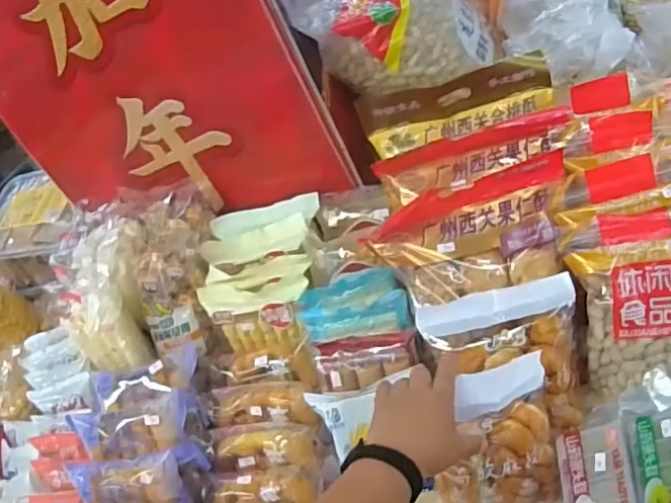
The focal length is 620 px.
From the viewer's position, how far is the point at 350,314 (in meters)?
0.802

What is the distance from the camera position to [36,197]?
45.05 inches

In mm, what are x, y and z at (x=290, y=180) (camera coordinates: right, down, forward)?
(-70, -108, 945)

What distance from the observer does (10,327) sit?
0.983 metres

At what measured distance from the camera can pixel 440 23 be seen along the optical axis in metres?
0.851

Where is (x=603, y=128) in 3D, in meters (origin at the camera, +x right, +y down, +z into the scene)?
(0.333, -0.162, 0.727)

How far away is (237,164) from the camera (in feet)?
3.053

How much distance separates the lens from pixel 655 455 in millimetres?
591

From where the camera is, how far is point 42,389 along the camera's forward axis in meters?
0.914

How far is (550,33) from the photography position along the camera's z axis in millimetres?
863

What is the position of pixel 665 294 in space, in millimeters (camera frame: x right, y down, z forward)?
(369, 45, 631)

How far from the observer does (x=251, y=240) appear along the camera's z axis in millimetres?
917
